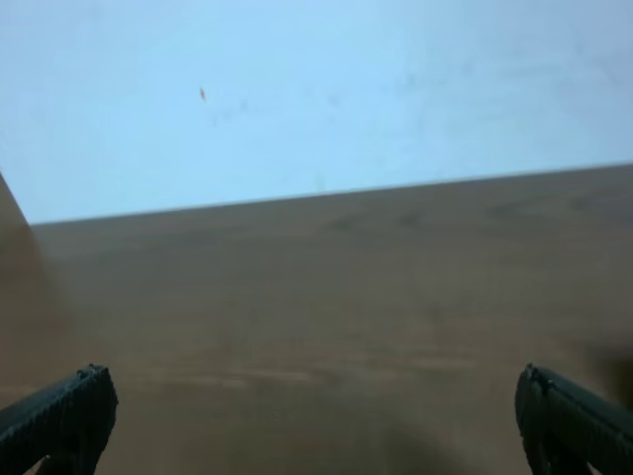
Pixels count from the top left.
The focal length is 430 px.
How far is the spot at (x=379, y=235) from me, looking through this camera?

51.5 cm

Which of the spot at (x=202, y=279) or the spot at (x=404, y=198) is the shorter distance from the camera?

the spot at (x=202, y=279)

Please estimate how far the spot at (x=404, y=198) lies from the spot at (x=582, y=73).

26.1 cm

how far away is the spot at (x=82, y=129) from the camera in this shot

60.0 cm

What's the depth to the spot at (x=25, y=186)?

65.4 cm

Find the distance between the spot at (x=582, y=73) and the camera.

52.3 cm

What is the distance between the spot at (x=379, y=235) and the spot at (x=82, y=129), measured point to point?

44.2 cm

